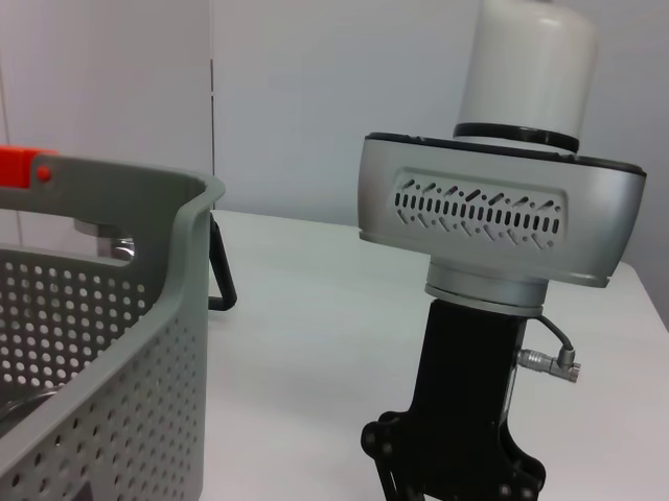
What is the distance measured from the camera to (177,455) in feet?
1.051

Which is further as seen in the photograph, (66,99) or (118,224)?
(66,99)

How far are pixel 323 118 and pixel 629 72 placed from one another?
391 millimetres

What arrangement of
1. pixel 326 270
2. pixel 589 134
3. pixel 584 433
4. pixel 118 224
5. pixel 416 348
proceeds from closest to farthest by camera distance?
pixel 118 224
pixel 584 433
pixel 416 348
pixel 326 270
pixel 589 134

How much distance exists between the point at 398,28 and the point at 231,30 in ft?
0.727

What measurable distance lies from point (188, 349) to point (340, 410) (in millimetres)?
184

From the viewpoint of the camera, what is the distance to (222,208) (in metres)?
0.942

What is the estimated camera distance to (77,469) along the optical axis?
22.5cm

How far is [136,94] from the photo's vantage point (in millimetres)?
726

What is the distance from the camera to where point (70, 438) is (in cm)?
21.8

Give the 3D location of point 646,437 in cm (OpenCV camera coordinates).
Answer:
(22.9, 13.2, 46.2)

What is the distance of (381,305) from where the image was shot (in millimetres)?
640

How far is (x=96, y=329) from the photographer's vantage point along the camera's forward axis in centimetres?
39.8

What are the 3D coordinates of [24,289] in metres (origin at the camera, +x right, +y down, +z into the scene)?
(-0.188, 0.022, 0.400)

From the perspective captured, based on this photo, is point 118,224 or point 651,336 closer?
point 118,224

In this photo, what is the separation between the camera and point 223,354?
53.7 cm

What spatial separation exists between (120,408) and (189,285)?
65mm

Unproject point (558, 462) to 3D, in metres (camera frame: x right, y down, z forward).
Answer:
(0.155, 0.140, 0.431)

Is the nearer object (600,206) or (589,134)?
(600,206)

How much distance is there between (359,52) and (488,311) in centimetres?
64.1

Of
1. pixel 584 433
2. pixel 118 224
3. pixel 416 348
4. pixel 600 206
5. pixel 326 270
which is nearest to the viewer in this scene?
pixel 600 206

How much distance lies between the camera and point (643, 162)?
0.827m

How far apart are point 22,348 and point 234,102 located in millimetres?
550
